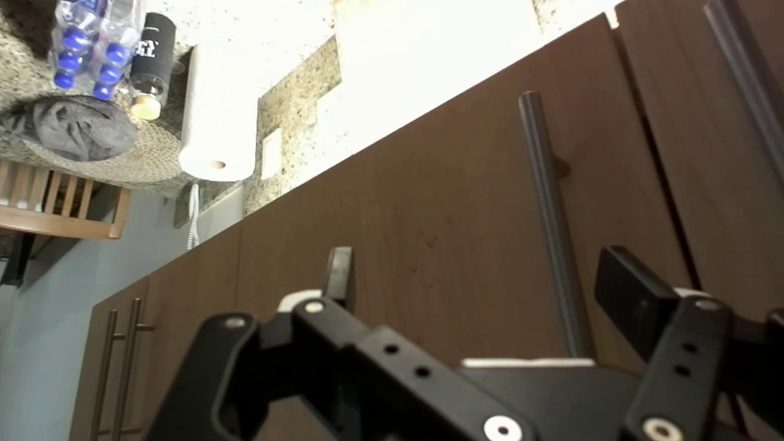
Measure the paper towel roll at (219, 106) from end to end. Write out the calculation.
True size ≈ 32.5 cm
Edges: (216, 181), (223, 42)
Apparent size = √((223 - 216)² + (181 - 42)²) = 139 px
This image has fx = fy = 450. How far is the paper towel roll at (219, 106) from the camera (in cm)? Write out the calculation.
Depth = focal length · true size / apparent size = 450 · 32.5 / 139 = 105.2 cm
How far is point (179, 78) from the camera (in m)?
1.124
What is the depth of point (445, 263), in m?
0.293
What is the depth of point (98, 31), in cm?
81.4
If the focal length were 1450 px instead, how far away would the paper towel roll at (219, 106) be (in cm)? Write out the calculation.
Depth = focal length · true size / apparent size = 1450 · 32.5 / 139 = 339.0 cm
